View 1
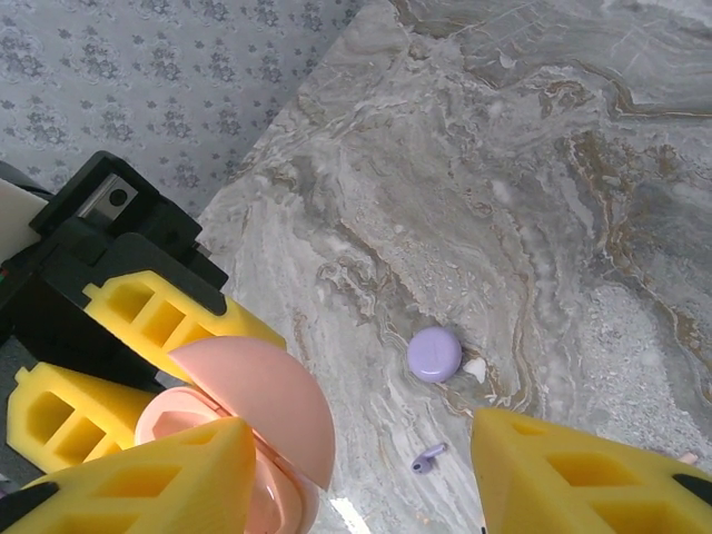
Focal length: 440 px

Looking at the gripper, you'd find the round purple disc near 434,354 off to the right in this shot.
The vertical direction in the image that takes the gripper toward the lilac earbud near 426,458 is down.
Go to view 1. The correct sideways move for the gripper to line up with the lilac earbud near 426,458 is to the right.
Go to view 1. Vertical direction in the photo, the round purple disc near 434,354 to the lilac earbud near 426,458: down.
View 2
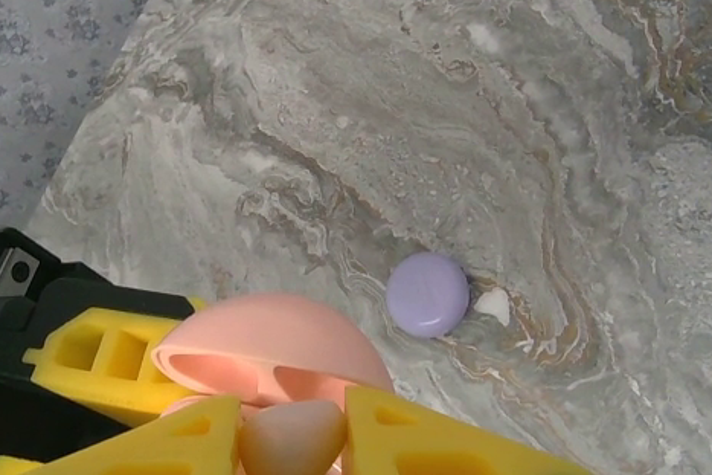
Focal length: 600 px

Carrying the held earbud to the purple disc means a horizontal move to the right in the frame.
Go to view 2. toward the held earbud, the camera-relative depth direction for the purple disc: closer
